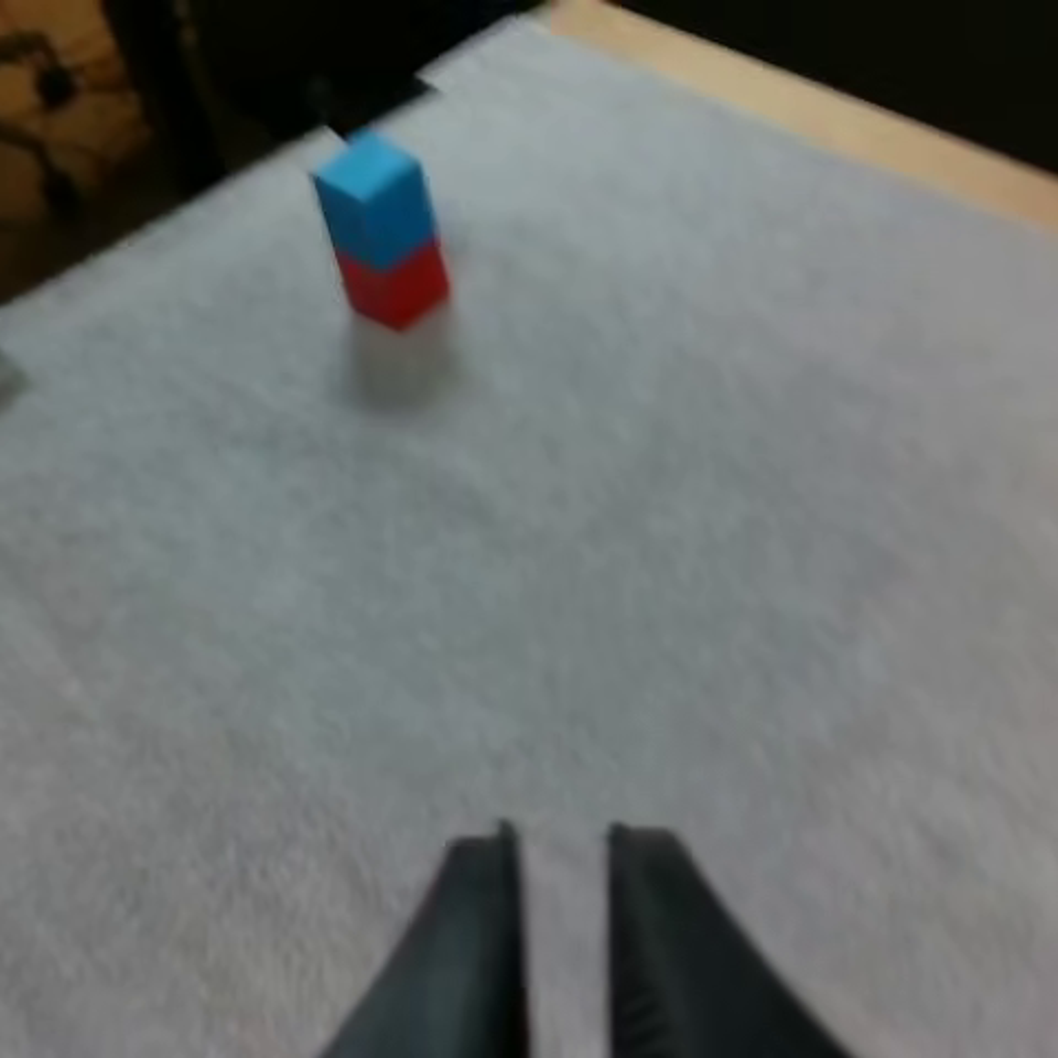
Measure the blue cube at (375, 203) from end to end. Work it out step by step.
True size ≈ 6.3 cm
Opposite edges: (356, 137), (394, 266)
Size in the image = sqrt((394 - 356)^2 + (266 - 137)^2) = 134 px
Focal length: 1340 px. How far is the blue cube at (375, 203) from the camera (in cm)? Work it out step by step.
Depth = focal length * true size / size in the image = 1340 * 6.3 / 134 = 63.0 cm
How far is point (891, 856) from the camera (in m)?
0.450
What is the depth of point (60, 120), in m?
2.360
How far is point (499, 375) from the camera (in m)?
0.638
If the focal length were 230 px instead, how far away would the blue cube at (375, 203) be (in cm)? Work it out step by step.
Depth = focal length * true size / size in the image = 230 * 6.3 / 134 = 10.8 cm
